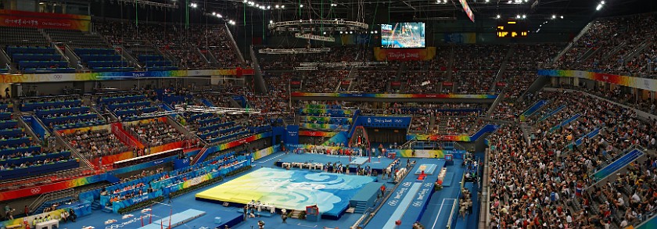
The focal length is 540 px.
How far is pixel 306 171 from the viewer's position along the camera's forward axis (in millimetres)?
42781

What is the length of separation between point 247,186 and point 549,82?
3538 centimetres

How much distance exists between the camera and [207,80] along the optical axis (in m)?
61.2

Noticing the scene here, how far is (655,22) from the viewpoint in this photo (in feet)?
133

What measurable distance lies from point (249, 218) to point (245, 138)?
20137 mm

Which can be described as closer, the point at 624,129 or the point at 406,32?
the point at 624,129

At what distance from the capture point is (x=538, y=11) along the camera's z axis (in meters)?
61.0

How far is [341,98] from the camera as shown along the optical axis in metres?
63.0

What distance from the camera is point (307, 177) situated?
40.5 metres

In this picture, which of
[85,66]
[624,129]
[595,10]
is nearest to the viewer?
[624,129]

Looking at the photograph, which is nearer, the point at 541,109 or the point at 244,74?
the point at 541,109

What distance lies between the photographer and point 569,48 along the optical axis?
52.1 m

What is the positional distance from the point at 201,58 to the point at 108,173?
27.0m

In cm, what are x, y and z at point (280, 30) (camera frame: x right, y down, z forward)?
(-263, -461, 2969)

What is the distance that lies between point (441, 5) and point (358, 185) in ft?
86.4

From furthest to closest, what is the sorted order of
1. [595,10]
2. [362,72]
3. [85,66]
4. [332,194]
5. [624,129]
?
[362,72]
[595,10]
[85,66]
[332,194]
[624,129]

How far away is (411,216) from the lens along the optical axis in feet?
96.2

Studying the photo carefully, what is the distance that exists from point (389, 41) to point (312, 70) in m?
11.6

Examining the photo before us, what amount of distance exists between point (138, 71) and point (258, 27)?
23.7m

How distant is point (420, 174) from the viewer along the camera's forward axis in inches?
1580

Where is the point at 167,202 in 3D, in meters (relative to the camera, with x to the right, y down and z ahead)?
(-9.93, 5.41, 33.59)

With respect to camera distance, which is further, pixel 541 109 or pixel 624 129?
pixel 541 109

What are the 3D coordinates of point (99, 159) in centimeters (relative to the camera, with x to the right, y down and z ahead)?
(-1542, 300, 3666)
